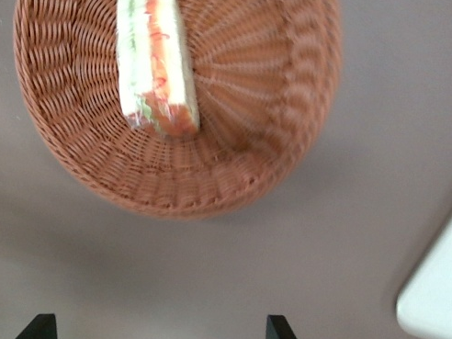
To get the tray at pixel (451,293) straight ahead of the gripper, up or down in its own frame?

down

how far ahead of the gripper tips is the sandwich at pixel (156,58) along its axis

5.2 inches

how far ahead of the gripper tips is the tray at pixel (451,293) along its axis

9.3 inches

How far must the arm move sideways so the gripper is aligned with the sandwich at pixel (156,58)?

0.5 inches to the left

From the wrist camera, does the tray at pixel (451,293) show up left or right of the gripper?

right

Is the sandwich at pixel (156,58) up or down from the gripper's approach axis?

up

